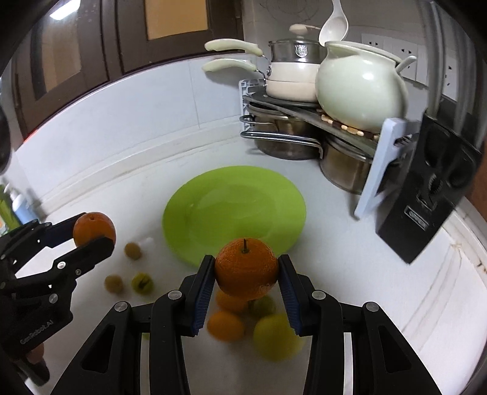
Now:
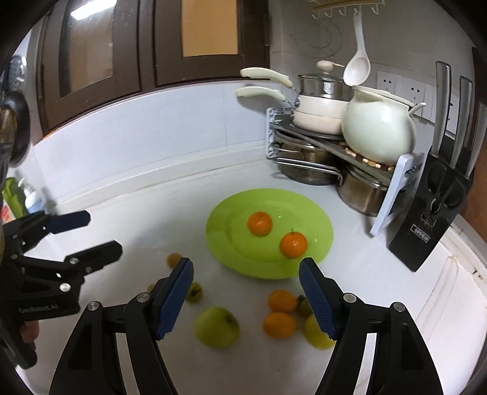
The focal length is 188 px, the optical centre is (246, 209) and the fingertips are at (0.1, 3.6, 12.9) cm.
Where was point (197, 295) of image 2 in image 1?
[147, 287]
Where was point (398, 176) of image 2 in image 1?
[385, 144]
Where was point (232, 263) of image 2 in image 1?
[191, 253]
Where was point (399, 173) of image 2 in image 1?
[386, 141]
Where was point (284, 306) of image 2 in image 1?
[234, 305]
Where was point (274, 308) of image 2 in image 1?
[222, 307]
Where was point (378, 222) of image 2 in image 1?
[363, 201]
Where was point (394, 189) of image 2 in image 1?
[380, 160]
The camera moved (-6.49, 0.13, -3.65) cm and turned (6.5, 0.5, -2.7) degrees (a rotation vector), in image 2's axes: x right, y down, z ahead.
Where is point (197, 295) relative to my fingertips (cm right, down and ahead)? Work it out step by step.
In image 1: (147, 287)
Lens distortion: too large to triangulate
Depth ≈ 21.8 cm
Right of the camera ≈ -6.2 cm
Down from the camera ≈ 11.1 cm
From the fingertips = (right, down, depth) - fingertips = (-6.2, 11.1, 21.8) - (0.1, 3.6, 12.9) = (-6.3, 7.5, 8.9) cm
If I closed now, would that point be between the fingertips? no
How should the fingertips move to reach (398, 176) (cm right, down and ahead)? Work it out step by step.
In image 1: (385, 144)
Lens distortion: too large to triangulate
Depth ≈ 21.0 cm
Right of the camera ≈ 22.9 cm
Down from the camera ≈ -4.9 cm
From the fingertips = (right, down, depth) - fingertips = (22.9, -4.9, 21.0) - (0.1, 3.6, 12.9) = (22.8, -8.5, 8.1) cm
If I closed now, would that point be between the fingertips? no
